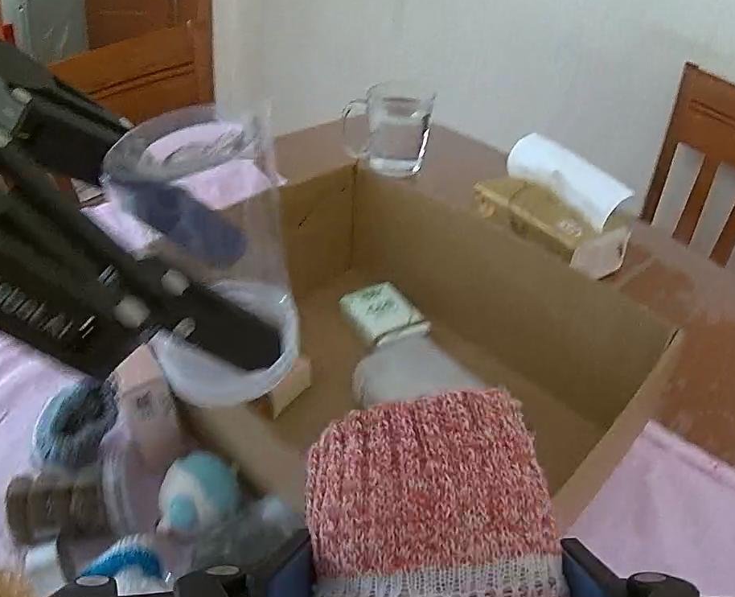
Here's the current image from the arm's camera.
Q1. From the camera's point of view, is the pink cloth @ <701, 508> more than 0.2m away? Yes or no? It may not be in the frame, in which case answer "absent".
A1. yes

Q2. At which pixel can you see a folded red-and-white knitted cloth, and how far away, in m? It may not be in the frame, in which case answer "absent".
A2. <428, 500>, 0.12m

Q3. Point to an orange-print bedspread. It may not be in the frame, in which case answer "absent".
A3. absent

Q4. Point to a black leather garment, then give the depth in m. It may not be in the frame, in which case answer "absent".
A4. absent

